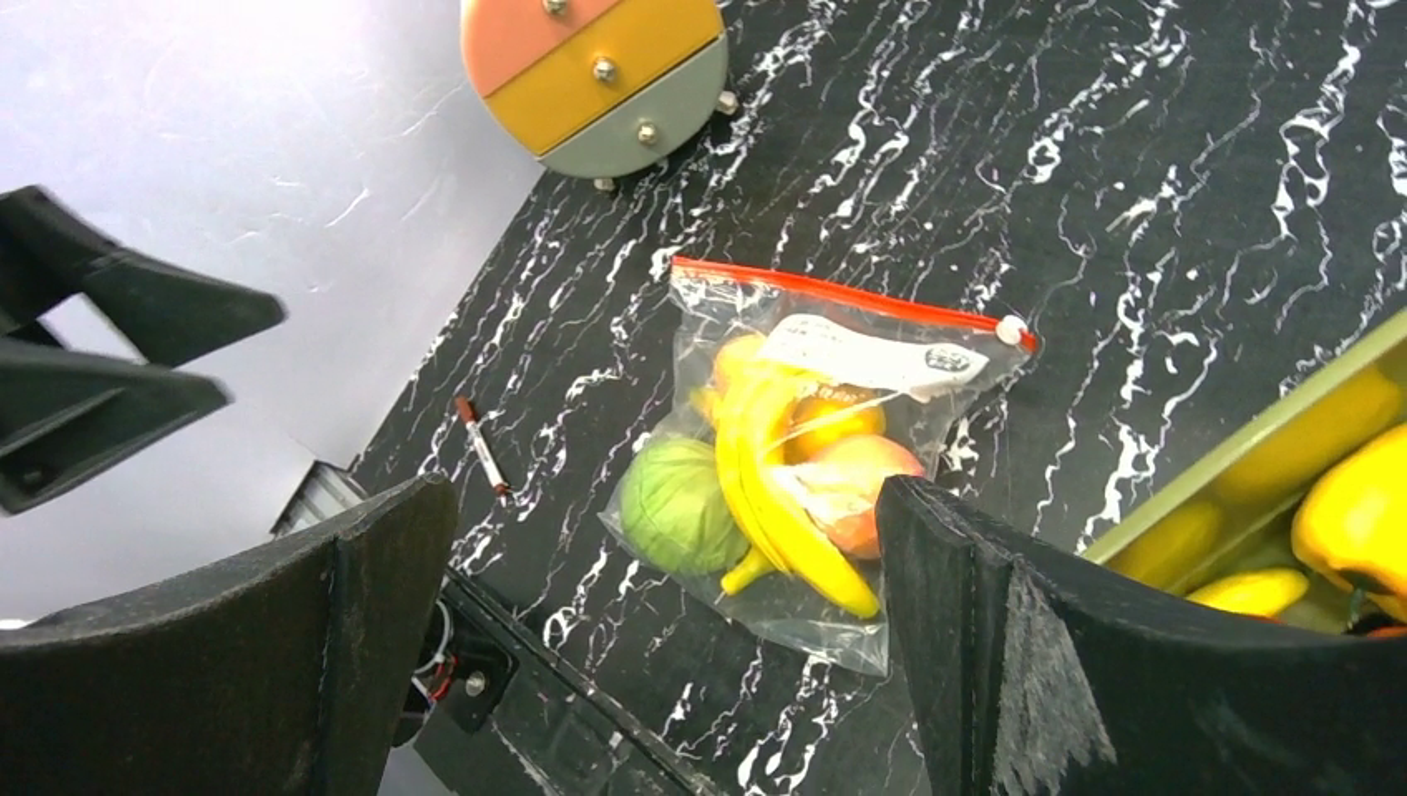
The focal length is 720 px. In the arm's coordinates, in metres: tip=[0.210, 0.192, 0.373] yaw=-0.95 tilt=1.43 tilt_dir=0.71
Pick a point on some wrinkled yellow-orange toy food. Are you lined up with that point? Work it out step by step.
Wrinkled yellow-orange toy food: pixel (1351, 521)
Going straight down, the gripper lands at: (980, 698)
Offset right in the picture: about 0.180 m
Offset up in the picture: about 0.047 m
Picture right, in the arm's axes = (cos(yaw), sin(yaw)) = (cos(-0.95), sin(-0.95)) = (0.582, -0.813)
Picture up, in the arm's axes = (-sin(yaw), cos(yaw)) = (0.813, 0.582)
Move = offset right * picture right + offset up * picture up = 0.180 * (0.582, -0.813) + 0.047 * (0.813, 0.582) = (0.143, -0.119) m
Target = tip + move = (0.210, 0.192) + (0.143, -0.119) = (0.353, 0.073) m
Length of the move = sqrt(0.143^2 + (-0.119)^2) = 0.186 m
Lined up (within 0.02 m)? 0.186 >= 0.02, so no
